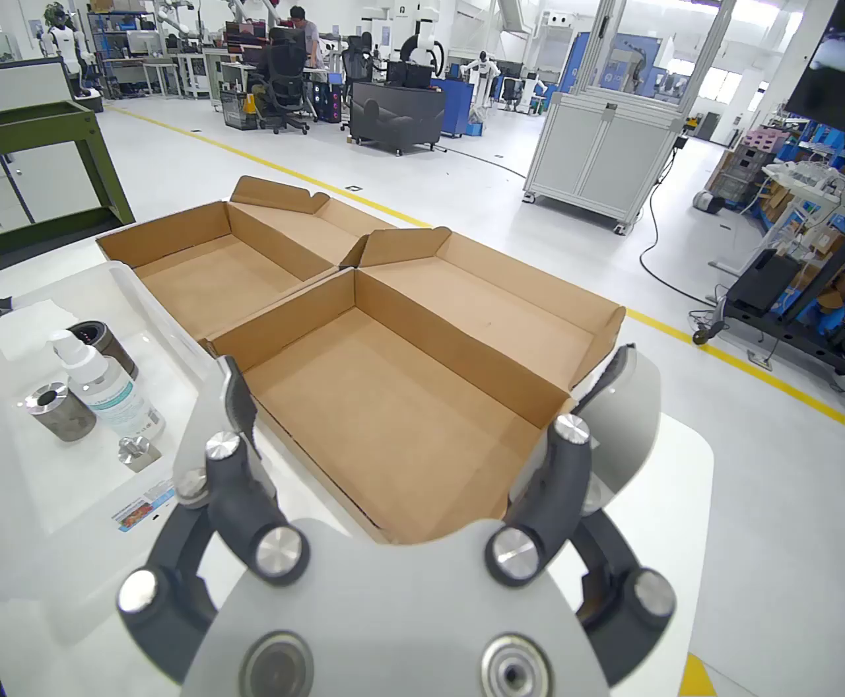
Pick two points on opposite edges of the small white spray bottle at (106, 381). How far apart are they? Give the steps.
Physical span ≈ 4.0 cm
Edge pixels: (85, 403), (121, 368)
Span in the image = √((121 - 85)² + (403 - 368)²) = 50 px
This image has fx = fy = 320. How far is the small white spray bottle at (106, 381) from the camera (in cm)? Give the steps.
Distance = focal length · physical span / span in the image = 320 · 4.0 / 50 = 25.6 cm
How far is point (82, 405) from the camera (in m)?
0.30
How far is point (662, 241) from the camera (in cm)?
214.6
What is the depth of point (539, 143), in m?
2.13
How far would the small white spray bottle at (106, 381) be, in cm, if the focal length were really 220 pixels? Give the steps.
Distance = focal length · physical span / span in the image = 220 · 4.0 / 50 = 17.6 cm
